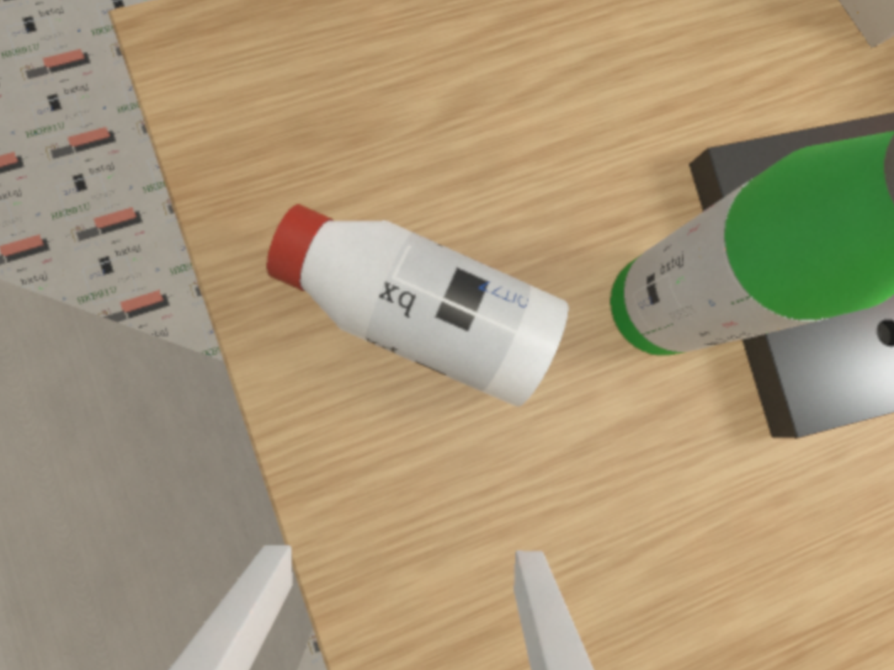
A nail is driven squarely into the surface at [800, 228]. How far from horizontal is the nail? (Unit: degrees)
22
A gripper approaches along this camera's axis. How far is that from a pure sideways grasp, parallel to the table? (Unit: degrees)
78
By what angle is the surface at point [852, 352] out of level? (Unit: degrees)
0
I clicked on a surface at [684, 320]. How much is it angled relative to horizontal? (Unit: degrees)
90
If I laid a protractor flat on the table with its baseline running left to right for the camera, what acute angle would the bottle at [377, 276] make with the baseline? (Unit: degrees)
23
